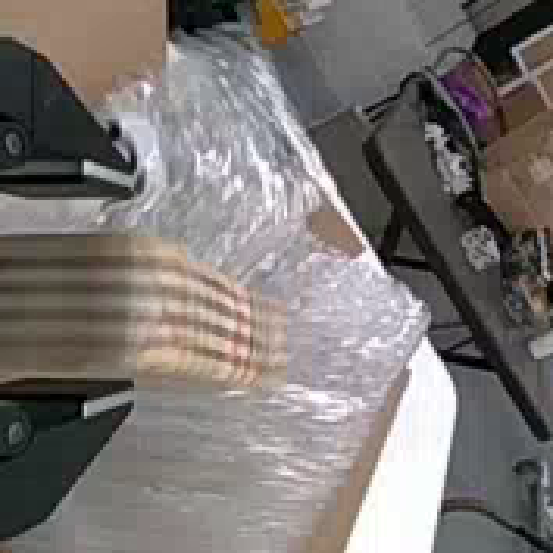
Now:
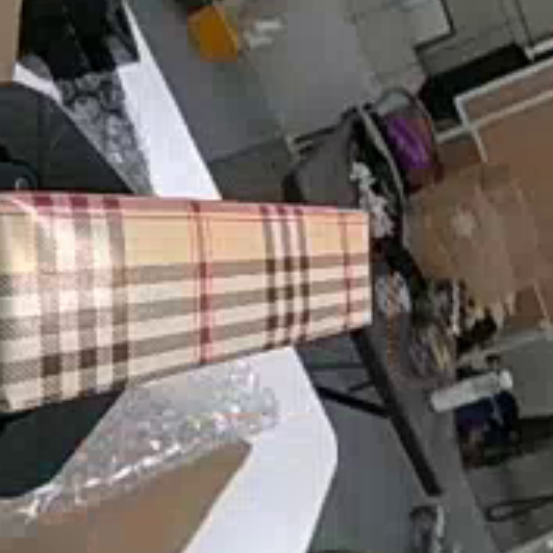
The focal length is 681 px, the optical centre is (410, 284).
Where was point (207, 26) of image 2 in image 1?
[264, 11]
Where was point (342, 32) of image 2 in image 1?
[390, 0]
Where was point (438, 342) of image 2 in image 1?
[531, 290]
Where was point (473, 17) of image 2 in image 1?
out of view
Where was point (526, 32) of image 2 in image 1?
out of view
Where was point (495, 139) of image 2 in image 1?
out of view
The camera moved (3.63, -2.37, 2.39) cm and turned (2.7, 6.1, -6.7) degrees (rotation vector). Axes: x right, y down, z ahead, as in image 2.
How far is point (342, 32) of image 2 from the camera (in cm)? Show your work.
In image 1: (390, 0)
Lens distortion: small
With the camera's turn undone = (390, 0) rotated by (-2.7, -6.1, 6.7) degrees = (349, 31)
Shift in x = 349 - 342 = 7 px, too small to triangulate
Depth: about 346.6 cm
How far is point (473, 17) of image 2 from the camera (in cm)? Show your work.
In image 1: out of view, so can't triangulate
Depth: about 601.7 cm
